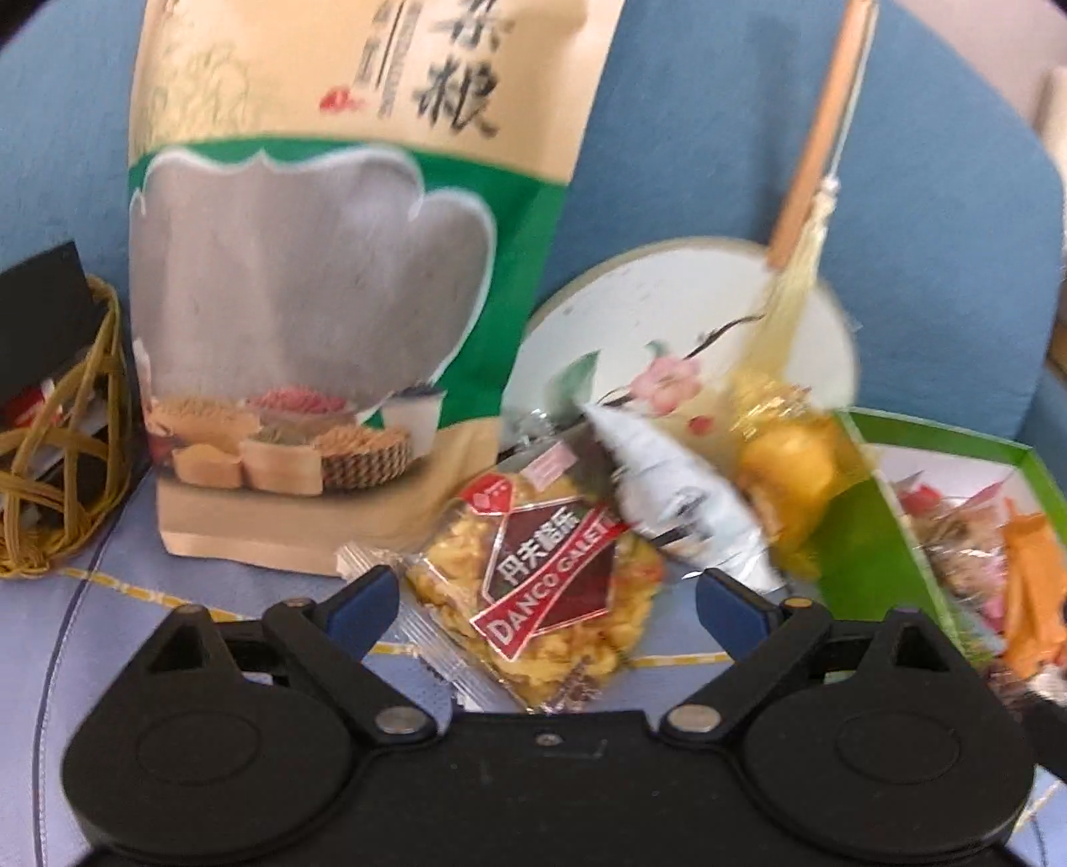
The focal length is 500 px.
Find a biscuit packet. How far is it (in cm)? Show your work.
Pixel: (539, 585)
Edge pixels: (452, 503), (607, 677)
Apparent size = sqrt((607 - 452)**2 + (677 - 503)**2) = 233 px
True size ~ 8.2 cm
Distance = focal length * true size / apparent size = 500 * 8.2 / 233 = 17.6 cm
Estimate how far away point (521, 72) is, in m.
0.117
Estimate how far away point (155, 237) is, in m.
0.105
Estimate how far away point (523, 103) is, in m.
0.123
